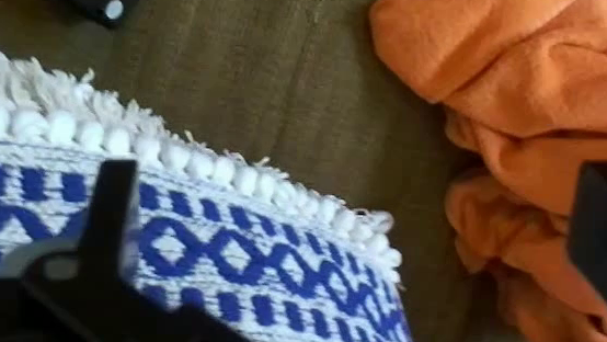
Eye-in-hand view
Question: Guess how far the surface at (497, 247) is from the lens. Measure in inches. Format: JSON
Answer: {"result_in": 26.4}

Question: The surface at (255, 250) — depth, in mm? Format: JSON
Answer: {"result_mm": 477}

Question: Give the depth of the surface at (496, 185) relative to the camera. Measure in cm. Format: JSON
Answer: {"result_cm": 66.3}

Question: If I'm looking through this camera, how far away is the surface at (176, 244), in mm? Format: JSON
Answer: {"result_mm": 437}

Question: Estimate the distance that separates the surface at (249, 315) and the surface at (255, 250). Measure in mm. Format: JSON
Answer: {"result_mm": 46}

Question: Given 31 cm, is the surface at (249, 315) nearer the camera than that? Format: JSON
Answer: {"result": false}

